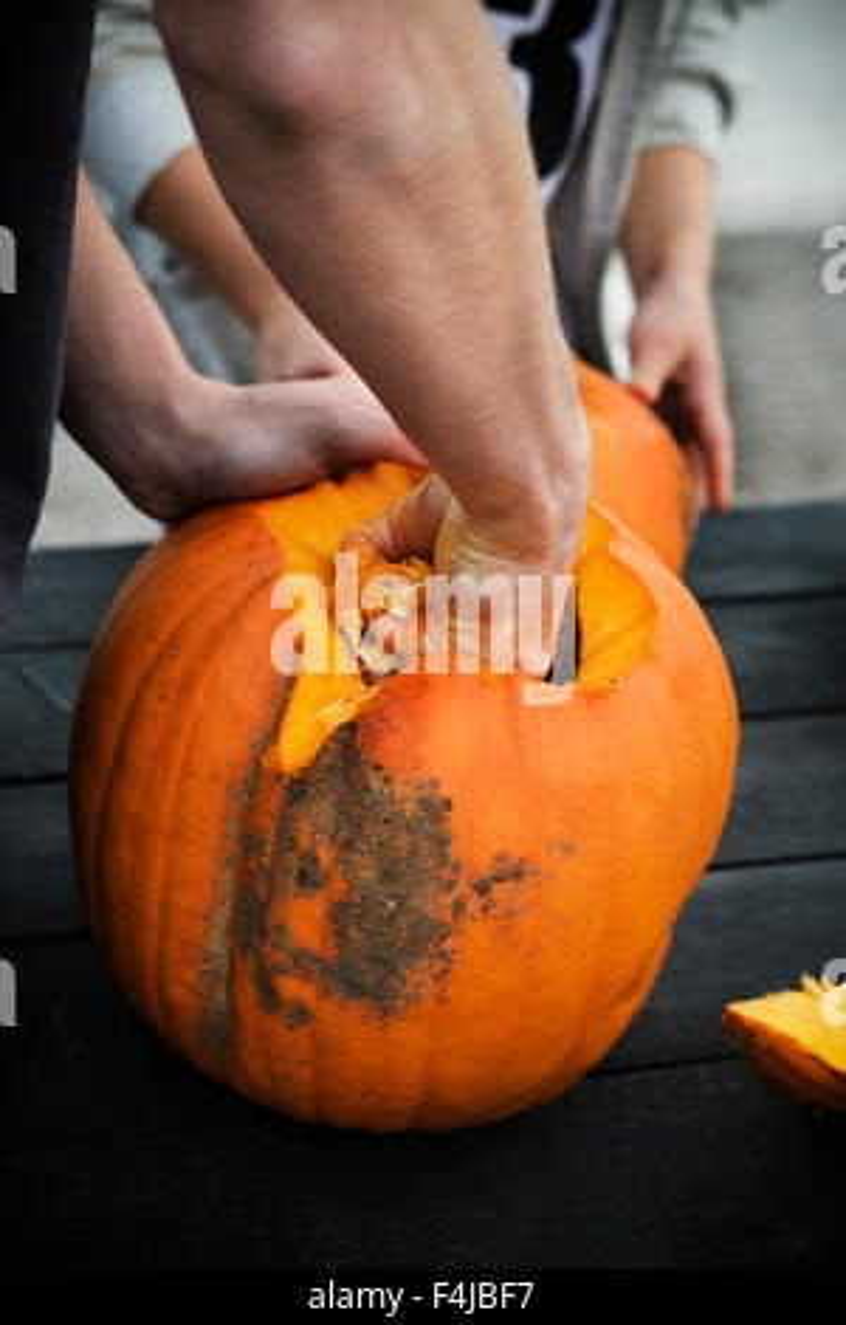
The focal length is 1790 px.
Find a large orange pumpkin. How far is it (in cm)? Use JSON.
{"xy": [387, 827], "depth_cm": 80.6}
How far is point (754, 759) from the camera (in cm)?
115.4
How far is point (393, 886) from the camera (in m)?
0.809
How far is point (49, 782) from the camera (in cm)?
111.9
